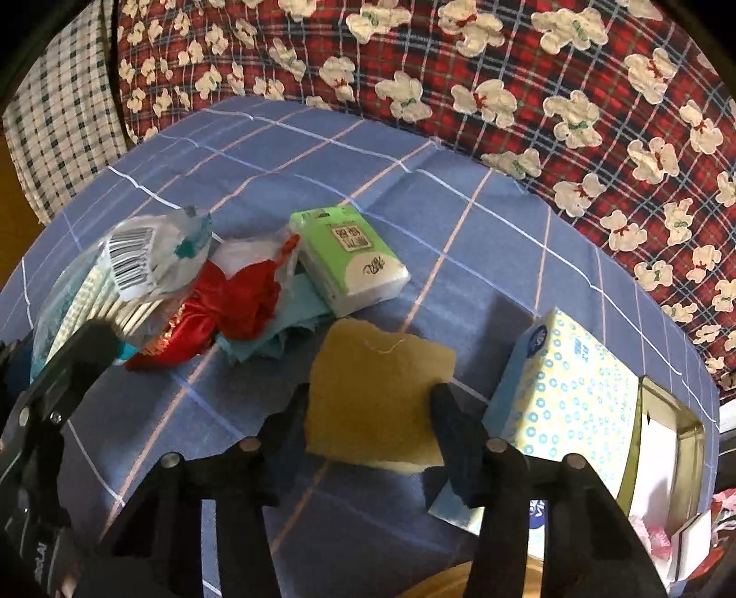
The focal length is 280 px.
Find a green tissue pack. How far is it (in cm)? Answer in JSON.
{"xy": [350, 257], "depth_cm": 15.3}
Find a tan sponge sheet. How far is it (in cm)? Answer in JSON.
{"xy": [377, 399], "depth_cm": 11.2}
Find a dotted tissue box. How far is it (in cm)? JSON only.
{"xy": [575, 395], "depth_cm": 10.9}
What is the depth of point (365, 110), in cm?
30.6
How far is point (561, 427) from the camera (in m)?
0.101
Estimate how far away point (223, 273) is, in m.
0.131
